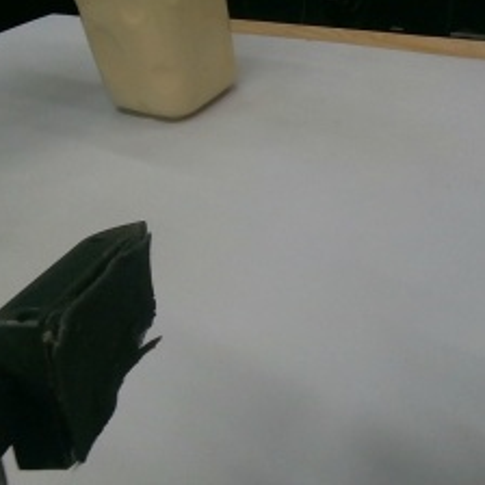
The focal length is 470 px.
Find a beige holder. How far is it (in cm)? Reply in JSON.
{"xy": [152, 7], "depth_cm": 29.1}
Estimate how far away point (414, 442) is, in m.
0.153
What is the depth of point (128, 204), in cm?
27.1
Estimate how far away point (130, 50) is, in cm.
31.4
